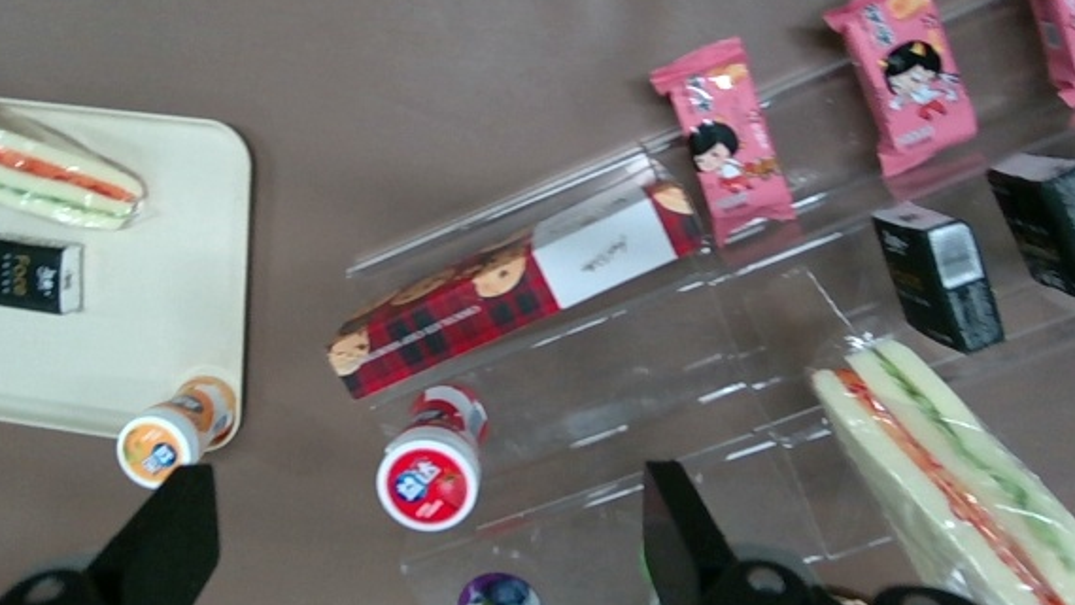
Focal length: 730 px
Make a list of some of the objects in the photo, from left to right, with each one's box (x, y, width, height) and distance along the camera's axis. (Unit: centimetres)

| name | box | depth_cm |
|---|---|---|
| orange white bottle | [117, 376, 119, 112] | 49.9 |
| red plaid cookie box | [327, 182, 376, 217] | 42.1 |
| orange white bottle | [376, 386, 111, 145] | 38.9 |
| pink snack packet | [650, 38, 145, 208] | 44.6 |
| small black box | [873, 204, 130, 150] | 37.1 |

